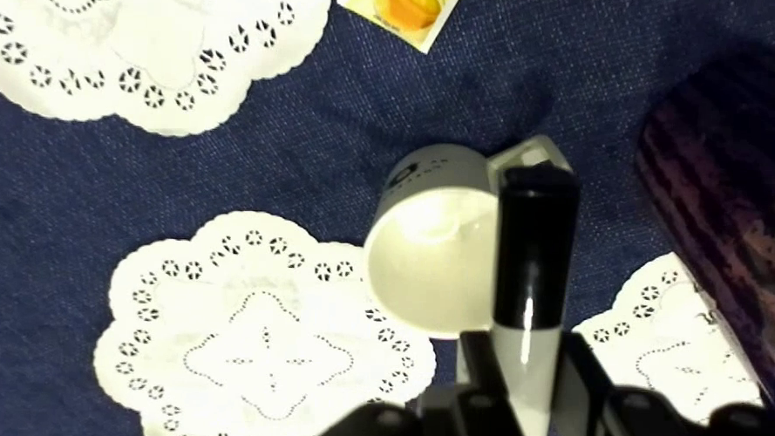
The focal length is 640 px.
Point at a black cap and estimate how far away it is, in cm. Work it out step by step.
Position in the image: (540, 190)
Edges: (533, 328), (540, 165)
Span in the image = sqrt((540 - 533)**2 + (328 - 165)**2) = 163 px
Actual span ~ 4.0 cm
Depth = focal length * actual span / span in the image = 640 * 4.0 / 163 = 15.7 cm
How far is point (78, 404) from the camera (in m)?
0.528
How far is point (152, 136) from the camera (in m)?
0.392
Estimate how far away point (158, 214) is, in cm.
42.5
